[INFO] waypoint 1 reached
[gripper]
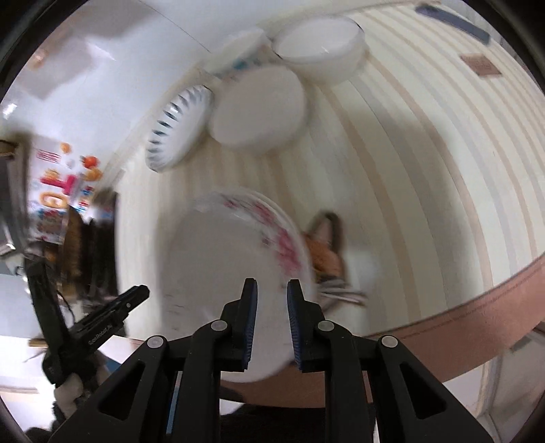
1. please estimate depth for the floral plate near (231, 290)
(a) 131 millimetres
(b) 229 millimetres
(b)
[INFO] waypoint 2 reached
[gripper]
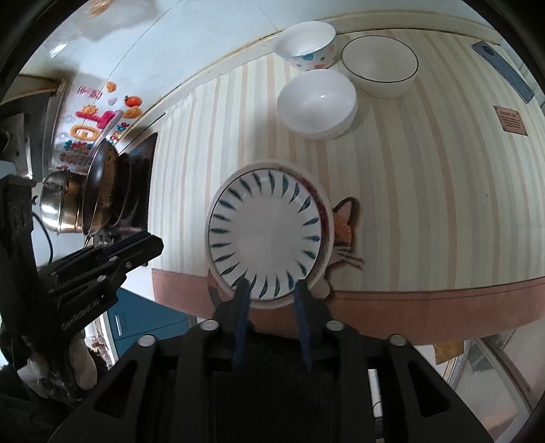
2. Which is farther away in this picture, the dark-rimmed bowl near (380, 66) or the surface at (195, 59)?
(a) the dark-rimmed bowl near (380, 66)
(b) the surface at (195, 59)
(b)
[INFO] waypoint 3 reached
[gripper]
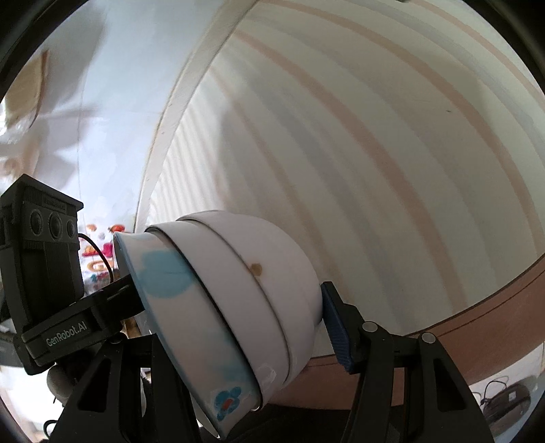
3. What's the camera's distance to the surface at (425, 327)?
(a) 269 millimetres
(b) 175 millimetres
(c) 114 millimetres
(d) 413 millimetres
(c)
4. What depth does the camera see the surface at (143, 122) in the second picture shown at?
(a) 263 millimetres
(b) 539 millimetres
(b)
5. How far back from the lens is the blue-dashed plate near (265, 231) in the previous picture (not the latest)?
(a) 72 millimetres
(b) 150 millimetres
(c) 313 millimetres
(c)
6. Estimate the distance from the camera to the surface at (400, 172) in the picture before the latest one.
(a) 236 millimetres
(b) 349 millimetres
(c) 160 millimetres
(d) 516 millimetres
(a)
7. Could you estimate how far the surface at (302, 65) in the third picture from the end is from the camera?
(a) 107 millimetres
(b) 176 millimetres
(b)
